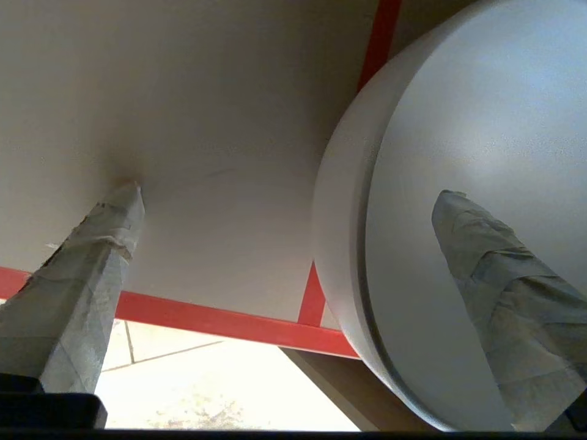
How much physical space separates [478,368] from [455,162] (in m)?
0.067

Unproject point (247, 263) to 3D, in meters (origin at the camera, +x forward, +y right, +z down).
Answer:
(0.137, -0.016, 0.015)

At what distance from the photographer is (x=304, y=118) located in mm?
139

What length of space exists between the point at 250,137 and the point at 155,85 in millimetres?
34

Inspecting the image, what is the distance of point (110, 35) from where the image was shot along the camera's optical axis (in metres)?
0.111

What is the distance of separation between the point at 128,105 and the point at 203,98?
0.076ft

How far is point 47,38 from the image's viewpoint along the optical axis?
104 mm

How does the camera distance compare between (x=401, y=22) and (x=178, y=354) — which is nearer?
(x=401, y=22)

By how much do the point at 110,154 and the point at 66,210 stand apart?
0.021m

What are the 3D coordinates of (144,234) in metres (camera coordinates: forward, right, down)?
(0.121, -0.047, 0.005)

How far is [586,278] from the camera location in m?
0.135

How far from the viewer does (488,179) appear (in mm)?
143

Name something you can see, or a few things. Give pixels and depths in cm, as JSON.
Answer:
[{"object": "dish", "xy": [507, 123], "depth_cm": 13.2}, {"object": "shelf", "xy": [47, 91], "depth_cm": 10.6}]

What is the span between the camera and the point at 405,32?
0.147m

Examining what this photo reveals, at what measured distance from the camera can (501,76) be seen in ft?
0.398

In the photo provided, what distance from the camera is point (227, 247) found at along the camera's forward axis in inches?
5.24

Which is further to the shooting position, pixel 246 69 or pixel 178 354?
pixel 178 354
